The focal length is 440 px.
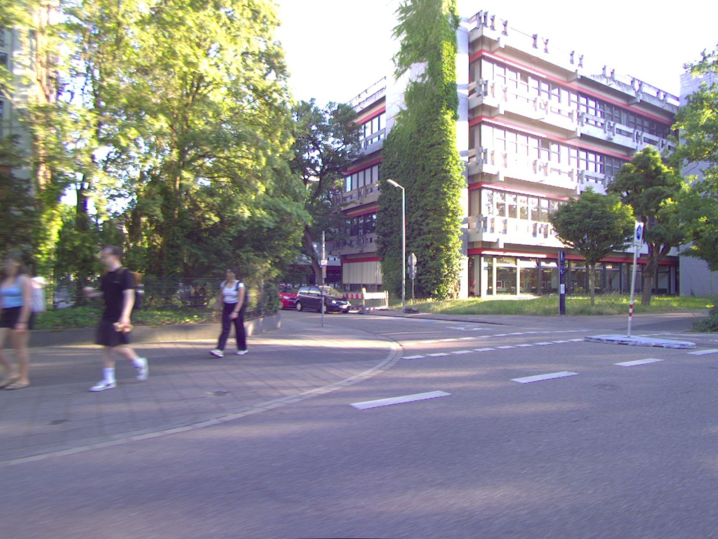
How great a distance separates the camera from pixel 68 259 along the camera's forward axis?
1054 cm

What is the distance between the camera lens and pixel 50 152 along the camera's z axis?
26.2 feet

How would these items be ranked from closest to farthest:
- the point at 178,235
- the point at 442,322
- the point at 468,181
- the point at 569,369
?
the point at 569,369
the point at 178,235
the point at 442,322
the point at 468,181

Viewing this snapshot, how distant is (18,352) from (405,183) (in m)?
26.4

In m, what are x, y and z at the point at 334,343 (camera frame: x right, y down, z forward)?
(-0.64, 1.82, 11.30)

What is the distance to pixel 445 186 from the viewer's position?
2713cm

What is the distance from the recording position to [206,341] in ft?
33.7

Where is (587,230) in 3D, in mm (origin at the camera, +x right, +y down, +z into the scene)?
(10476, -1705, 20612)

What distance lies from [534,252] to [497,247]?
3.84 m

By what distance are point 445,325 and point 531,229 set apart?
17838mm

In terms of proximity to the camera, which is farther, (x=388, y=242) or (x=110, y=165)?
(x=388, y=242)

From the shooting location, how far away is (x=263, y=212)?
11912 millimetres

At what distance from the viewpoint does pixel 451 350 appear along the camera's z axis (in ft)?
33.5

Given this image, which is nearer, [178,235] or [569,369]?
[569,369]

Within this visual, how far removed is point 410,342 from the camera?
11609mm

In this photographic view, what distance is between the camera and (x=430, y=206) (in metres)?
27.1

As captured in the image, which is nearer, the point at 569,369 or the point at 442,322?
the point at 569,369

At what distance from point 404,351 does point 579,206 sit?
49.3 feet

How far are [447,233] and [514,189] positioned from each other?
7.75m

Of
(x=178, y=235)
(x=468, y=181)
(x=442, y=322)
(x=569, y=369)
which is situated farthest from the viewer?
(x=468, y=181)

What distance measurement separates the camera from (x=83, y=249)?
1021 centimetres

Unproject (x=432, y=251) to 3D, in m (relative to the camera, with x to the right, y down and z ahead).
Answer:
(4.50, -1.08, 27.29)

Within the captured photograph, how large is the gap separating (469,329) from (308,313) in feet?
35.2
